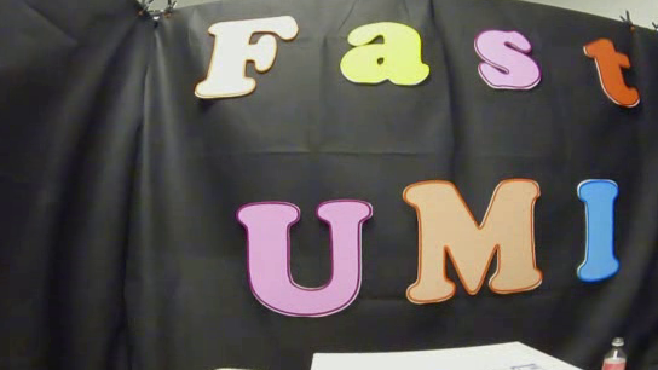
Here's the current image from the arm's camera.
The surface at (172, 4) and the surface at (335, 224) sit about 96.3 cm from each other.
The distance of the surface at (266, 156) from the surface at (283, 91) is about 19.9 cm.
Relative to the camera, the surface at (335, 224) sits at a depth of 84.4 cm.
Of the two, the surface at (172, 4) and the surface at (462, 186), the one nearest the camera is the surface at (462, 186).
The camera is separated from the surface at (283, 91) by 94.2 cm.
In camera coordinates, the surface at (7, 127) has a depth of 49.5 cm.
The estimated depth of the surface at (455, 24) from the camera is 96.2 cm.
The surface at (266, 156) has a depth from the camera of 90.0 cm.
